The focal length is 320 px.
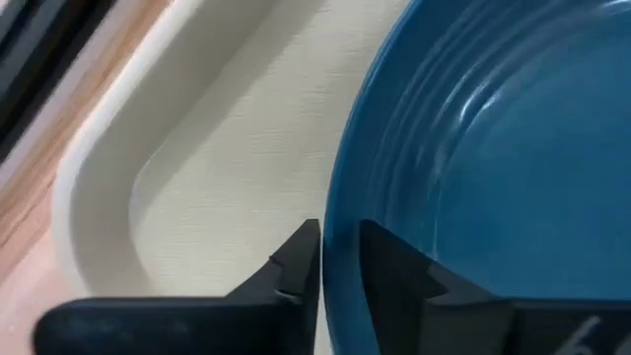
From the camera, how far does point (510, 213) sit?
13.0cm

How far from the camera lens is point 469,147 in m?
0.13

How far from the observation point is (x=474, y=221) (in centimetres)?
13.3

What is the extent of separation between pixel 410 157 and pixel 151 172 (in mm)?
117

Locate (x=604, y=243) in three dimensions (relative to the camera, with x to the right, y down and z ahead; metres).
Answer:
(0.114, 0.025, 0.125)

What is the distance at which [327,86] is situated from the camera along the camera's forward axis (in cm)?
12.8

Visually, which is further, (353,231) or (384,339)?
(353,231)

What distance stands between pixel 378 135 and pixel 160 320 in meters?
0.10

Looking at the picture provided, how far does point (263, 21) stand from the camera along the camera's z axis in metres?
0.13

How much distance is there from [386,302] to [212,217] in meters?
0.09

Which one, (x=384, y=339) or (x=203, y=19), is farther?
(x=203, y=19)

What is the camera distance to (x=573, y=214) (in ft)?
0.41

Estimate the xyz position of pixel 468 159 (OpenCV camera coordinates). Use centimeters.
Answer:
(6.2, -0.9, 13.1)

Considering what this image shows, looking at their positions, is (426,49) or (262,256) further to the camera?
(262,256)

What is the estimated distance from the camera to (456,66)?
126 millimetres

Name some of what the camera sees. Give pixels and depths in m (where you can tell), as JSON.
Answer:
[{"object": "tray", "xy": [206, 169]}, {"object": "plate", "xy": [493, 169], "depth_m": 0.130}]

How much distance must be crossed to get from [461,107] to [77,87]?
0.17 metres

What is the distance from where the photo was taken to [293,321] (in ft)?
0.15
